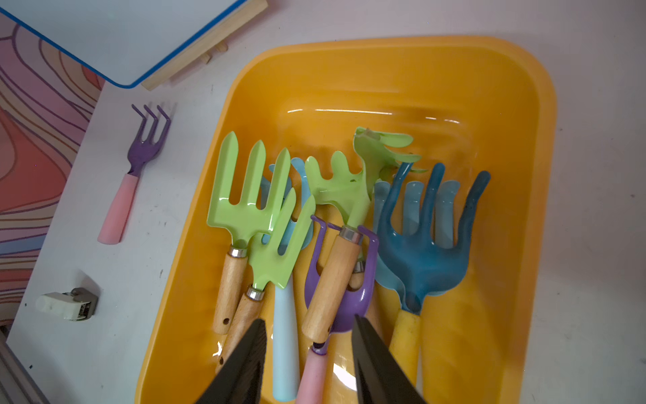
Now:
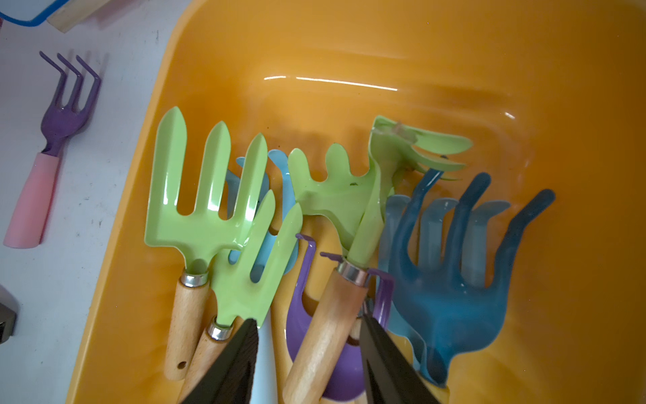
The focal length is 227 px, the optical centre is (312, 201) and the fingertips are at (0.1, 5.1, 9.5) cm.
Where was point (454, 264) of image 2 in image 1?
[426, 231]
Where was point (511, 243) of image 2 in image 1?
[469, 214]
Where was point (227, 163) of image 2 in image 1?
[262, 171]
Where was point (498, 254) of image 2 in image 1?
[460, 223]
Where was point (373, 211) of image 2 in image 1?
[363, 192]
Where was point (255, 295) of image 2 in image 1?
[280, 264]
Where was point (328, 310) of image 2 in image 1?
[332, 260]
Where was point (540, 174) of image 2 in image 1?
[486, 162]
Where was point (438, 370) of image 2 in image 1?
[414, 305]
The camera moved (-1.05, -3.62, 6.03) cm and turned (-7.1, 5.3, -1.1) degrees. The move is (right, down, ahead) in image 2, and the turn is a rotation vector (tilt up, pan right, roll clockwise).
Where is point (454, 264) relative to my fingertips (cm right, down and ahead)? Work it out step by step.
Match in image 1: (426, 231)
Lens distortion: small
With the camera's turn undone = (426, 231) rotated by (7.1, -5.3, 1.1) degrees = (400, 204)
Disparity in y = 204 - 264 = -60 px
Pixels from centre = 204 - 201 = 3 px
Depth = (focal length * move down - pixels from centre * move ahead) / disparity = (227 * (-3.62) - 3 * 6.03) / (-60) = (-821.74 - 18.09) / (-60) = -839.83 / (-60) = 14.0 cm
Right of the camera ≈ 8.8 cm
Down from the camera ≈ 3.6 cm
From the fingertips = (right, down, depth) - fingertips = (8.8, 3.6, 14.0) - (0.1, 5.1, 9.5) = (8.7, -1.5, 4.5) cm
Between the fingers? no
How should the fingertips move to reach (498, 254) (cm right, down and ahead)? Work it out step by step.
Match in image 1: (460, 223)
Lens distortion: small
With the camera's turn undone = (460, 223) rotated by (7.1, -5.3, 1.1) degrees = (431, 197)
Disparity in x = 431 - 498 = -67 px
Pixels from centre = 431 - 312 = 119 px
Depth = (focal length * move right - pixels from centre * move ahead) / disparity = (227 * (-1.05) - 119 * 6.03) / (-67) = (-238.35 - 717.57) / (-67) = -955.92 / (-67) = 14.3 cm
Right of the camera ≈ 11.8 cm
Down from the camera ≈ 3.1 cm
From the fingertips = (right, down, depth) - fingertips = (11.8, 3.1, 14.3) - (0.1, 5.1, 9.5) = (11.7, -2.0, 4.8) cm
Between the fingers? no
